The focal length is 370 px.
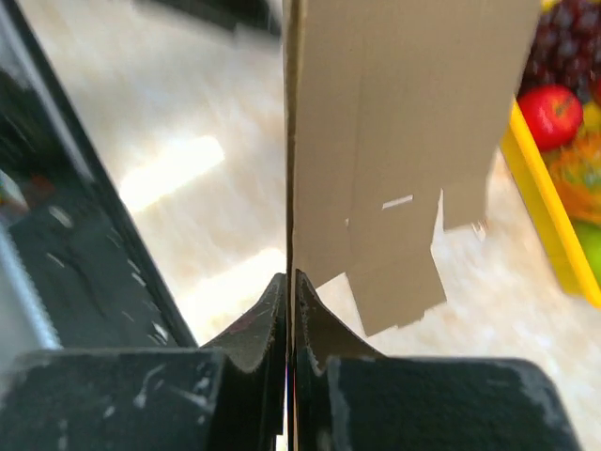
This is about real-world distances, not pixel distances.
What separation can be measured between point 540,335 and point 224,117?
489mm

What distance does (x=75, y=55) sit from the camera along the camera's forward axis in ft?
1.636

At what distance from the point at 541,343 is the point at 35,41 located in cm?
77.6

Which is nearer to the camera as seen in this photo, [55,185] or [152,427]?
[152,427]

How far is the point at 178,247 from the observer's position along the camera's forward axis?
45.8cm

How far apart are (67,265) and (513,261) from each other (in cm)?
55.6

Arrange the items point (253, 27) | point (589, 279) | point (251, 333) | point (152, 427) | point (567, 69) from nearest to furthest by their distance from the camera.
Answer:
1. point (152, 427)
2. point (251, 333)
3. point (253, 27)
4. point (589, 279)
5. point (567, 69)

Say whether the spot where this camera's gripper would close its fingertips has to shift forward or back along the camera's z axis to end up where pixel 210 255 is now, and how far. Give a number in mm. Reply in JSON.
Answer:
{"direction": "forward", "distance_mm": 308}

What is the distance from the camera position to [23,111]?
480mm

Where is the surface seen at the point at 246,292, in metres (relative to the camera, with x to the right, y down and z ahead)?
(-0.066, 0.078, 0.451)

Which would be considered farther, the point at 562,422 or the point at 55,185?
the point at 55,185

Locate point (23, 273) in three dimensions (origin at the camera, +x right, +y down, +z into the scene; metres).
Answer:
(-0.335, 0.055, 0.440)

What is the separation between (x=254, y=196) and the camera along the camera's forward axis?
18.57 inches

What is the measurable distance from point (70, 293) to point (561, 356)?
0.602 m

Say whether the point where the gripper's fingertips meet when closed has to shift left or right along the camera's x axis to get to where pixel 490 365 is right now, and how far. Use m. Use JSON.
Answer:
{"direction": "right", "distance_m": 0.021}

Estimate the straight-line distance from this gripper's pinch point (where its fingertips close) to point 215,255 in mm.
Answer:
325

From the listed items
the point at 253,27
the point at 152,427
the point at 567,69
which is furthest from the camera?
the point at 567,69

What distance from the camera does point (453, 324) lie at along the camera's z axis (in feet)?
1.481

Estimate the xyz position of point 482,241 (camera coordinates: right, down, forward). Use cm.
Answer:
(23.4, 1.7, 47.1)

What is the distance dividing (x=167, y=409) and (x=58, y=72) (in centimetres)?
60.5

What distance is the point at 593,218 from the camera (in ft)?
1.363

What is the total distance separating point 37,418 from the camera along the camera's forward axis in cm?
3.0

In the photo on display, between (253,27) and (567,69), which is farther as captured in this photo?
(567,69)

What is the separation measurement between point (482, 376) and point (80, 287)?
1.631ft

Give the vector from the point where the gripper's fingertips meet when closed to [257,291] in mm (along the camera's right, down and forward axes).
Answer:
(-48, 57, 302)

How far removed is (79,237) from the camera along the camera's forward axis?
450 millimetres

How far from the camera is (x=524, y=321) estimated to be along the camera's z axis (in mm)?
455
